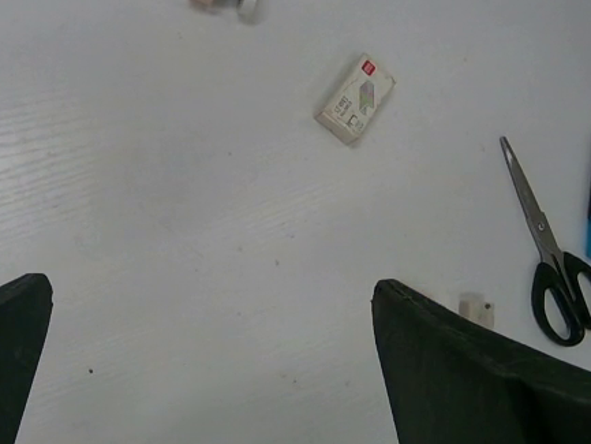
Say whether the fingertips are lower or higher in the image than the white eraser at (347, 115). Lower.
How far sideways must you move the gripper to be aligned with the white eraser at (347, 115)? Right 8.1cm.
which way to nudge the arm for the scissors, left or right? Right.
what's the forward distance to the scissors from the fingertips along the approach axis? 13.9cm.
